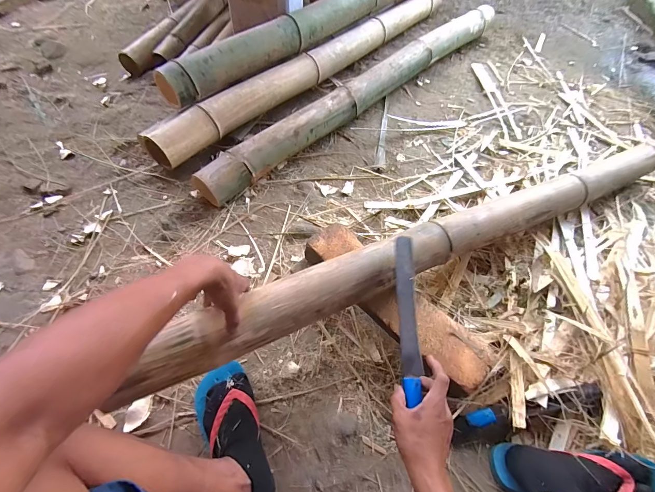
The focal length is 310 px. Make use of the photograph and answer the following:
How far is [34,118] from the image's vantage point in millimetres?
1048

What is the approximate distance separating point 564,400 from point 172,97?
3.887ft

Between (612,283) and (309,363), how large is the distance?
74.7 cm

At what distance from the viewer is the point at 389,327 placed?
0.65 meters

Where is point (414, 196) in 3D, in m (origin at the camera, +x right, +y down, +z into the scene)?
(0.267, -0.151, 0.957)

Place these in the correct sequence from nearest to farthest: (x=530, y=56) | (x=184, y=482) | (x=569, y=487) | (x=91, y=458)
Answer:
(x=91, y=458), (x=184, y=482), (x=569, y=487), (x=530, y=56)

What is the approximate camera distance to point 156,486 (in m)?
0.34

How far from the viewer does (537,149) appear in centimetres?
113.5

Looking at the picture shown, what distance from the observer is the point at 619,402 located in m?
0.61

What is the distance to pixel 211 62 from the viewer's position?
909 mm

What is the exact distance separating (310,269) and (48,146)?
39.89 inches

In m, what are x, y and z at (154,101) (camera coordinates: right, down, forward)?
(-0.635, -0.528, 1.135)

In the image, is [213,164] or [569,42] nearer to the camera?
[213,164]

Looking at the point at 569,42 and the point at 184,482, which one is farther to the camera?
the point at 569,42

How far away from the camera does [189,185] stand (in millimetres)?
949

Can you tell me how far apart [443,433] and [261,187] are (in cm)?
77.2

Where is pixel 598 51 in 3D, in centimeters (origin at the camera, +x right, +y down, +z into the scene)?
(142.1, -101.9, 163.7)

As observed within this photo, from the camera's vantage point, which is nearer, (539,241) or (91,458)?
(91,458)

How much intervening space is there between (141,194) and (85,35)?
3.599ft

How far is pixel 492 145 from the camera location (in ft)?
3.67

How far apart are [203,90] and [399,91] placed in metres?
0.76

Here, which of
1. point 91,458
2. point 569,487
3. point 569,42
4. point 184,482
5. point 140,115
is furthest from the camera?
point 569,42

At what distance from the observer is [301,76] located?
1.07 metres
